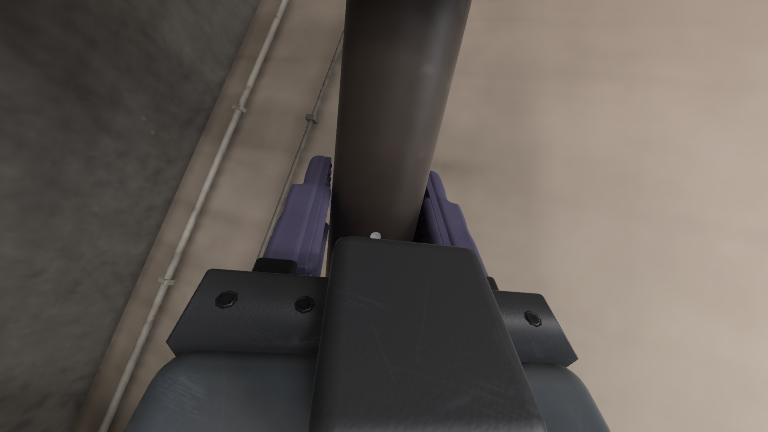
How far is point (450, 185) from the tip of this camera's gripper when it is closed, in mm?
787

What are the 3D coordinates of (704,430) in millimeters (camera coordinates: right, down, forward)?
(726, 486, 620)

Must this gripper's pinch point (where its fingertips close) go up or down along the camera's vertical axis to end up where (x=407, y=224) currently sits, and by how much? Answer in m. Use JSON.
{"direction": "down", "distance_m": 0.022}

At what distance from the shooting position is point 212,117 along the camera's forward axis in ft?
4.190

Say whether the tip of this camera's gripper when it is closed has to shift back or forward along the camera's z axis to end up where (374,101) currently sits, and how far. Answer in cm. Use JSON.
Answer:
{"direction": "back", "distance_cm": 6.3}

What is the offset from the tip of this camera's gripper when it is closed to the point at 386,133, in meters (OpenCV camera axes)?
(0.007, -0.011, -0.059)

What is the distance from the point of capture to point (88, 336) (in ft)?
3.429

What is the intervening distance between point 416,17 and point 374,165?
0.048 m

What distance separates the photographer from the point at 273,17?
133.3 cm

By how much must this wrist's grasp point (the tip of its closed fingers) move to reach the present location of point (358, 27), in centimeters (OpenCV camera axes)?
(-0.2, -4.3, -6.8)

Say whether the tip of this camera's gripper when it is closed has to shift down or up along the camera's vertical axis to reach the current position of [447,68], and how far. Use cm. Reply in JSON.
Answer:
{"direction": "up", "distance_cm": 3.3}

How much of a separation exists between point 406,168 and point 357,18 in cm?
5.2

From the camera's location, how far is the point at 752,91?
750 mm

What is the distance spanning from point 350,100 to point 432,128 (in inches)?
1.27

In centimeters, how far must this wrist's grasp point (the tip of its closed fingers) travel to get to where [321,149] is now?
97.9

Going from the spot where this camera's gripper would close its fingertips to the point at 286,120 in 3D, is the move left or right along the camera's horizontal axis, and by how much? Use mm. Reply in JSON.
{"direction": "left", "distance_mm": 406}

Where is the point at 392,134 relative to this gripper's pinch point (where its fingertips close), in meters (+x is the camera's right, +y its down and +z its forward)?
(0.009, -0.011, -0.059)

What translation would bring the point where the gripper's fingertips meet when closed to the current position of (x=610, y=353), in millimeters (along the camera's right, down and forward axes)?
(582, 368, 538)

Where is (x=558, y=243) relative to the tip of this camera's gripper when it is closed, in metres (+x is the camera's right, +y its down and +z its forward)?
(0.506, 0.097, 0.627)

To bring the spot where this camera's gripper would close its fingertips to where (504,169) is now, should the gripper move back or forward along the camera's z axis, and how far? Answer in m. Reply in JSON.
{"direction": "forward", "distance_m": 0.716}
